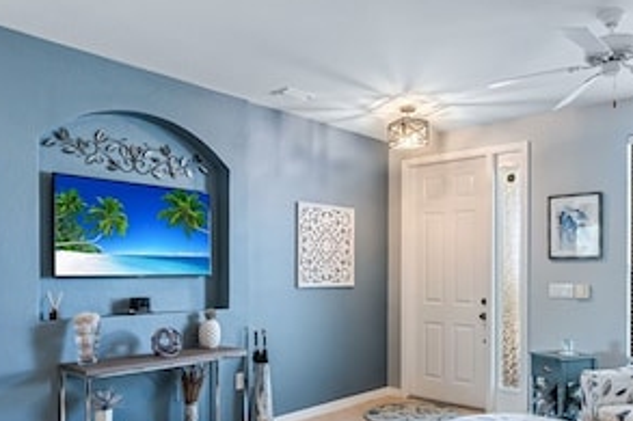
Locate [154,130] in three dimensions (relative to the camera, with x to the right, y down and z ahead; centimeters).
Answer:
(-110, -53, 427)

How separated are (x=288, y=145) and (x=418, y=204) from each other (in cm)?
150

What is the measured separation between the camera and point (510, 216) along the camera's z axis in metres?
5.20

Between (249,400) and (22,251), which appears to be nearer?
(22,251)

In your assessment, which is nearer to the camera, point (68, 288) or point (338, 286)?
point (68, 288)

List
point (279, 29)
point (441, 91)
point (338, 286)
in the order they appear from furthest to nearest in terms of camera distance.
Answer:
point (338, 286), point (441, 91), point (279, 29)

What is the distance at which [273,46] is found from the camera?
11.9 ft

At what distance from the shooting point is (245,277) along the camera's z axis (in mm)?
4593

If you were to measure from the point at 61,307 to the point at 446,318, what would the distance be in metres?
3.36

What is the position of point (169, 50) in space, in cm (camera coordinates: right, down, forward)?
(-86, -93, 374)

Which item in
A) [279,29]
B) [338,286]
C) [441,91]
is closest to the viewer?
[279,29]

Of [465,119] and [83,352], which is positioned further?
[465,119]

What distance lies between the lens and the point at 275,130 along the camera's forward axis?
4.98m

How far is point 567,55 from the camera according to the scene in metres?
3.66

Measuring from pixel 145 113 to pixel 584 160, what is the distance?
10.9 feet

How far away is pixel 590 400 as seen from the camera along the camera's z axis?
3588mm

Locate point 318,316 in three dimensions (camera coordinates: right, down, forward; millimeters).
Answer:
(33, 954, 5193)

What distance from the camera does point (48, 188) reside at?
12.0 ft

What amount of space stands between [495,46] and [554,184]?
1766 mm

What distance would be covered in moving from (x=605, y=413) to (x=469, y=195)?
100.0 inches

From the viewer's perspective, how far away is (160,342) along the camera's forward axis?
385 centimetres

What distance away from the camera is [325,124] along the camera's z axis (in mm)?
5358

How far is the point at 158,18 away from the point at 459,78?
1974 mm
